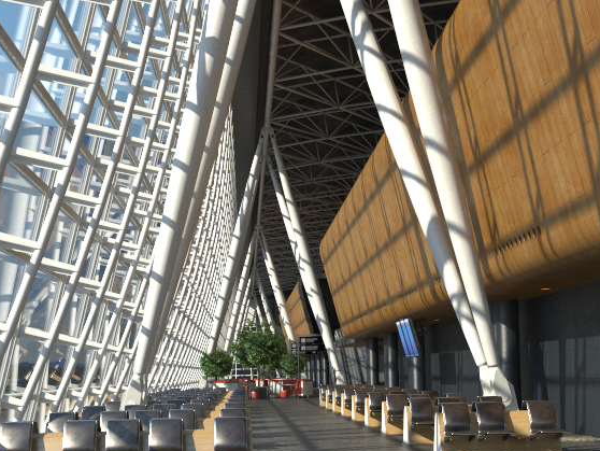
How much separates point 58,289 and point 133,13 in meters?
5.67

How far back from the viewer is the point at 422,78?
751 inches

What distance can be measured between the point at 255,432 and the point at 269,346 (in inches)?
1138

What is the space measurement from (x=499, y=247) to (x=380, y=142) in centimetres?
959

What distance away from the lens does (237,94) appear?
43.9m

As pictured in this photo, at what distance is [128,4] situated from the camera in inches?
715

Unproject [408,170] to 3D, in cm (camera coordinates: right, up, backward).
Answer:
(243, 121, -2201)

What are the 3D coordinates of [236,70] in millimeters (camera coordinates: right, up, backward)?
(-1520, 3593, -22793)

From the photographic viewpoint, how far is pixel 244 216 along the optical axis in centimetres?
5122

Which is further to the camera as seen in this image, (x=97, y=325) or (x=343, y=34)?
(x=343, y=34)

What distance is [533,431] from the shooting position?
15.0 meters

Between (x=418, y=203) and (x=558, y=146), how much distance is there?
290 inches

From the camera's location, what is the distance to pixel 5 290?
1359 centimetres

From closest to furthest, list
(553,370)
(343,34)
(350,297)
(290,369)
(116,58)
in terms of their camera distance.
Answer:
(116,58), (553,370), (350,297), (343,34), (290,369)

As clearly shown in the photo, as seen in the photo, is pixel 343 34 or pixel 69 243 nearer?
pixel 69 243

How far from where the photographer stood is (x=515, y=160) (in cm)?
1652

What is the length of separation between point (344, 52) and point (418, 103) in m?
30.4

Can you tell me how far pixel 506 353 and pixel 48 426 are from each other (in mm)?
12262

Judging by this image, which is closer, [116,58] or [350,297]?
[116,58]

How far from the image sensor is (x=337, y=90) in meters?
51.7

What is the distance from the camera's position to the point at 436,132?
754 inches

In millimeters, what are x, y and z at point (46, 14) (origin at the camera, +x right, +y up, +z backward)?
(-2529, 2088, -9620)

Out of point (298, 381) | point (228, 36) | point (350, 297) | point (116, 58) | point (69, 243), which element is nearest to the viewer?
point (116, 58)
